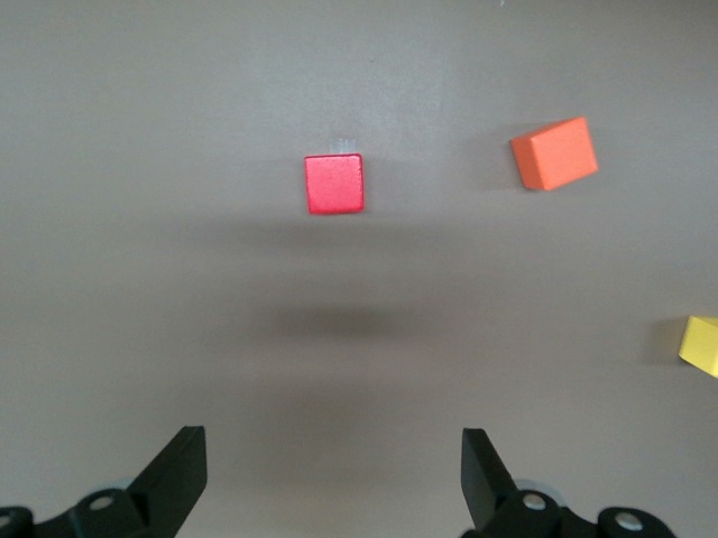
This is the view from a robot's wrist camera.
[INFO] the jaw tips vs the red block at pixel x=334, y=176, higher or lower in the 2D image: lower
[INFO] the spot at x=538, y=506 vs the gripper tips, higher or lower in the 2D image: lower
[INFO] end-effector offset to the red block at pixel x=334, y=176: left: 1 centimetre, then up: 13 centimetres, then forward: 22 centimetres
